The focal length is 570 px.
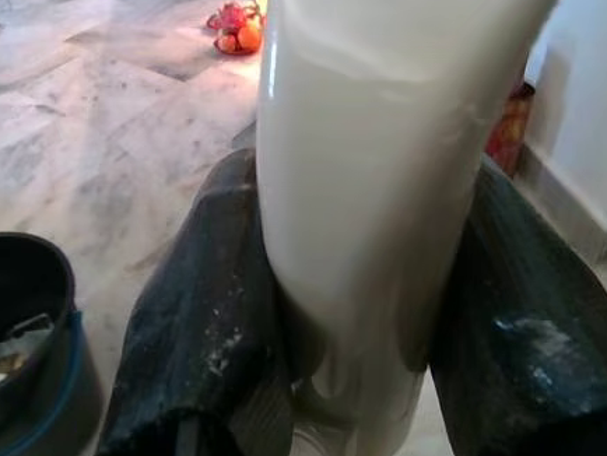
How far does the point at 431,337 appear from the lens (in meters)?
0.072

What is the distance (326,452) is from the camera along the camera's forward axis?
3.45 inches

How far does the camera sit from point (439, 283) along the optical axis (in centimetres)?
6.6

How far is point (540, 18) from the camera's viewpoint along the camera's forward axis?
3.17 inches

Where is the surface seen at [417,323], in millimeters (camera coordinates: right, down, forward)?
(13, 11, 68)

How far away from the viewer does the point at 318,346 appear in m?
0.068

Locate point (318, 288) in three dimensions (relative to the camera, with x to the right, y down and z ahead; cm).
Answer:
(0.2, 0.6, 6.2)

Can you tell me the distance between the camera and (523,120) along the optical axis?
111.0cm

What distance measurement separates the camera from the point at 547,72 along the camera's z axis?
43.05 inches

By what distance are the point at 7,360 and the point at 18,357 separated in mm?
18

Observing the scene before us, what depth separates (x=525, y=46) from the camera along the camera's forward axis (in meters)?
0.082

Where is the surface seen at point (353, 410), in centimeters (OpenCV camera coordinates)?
(0.7, 2.4, 7.9)

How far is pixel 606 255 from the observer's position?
3.443ft
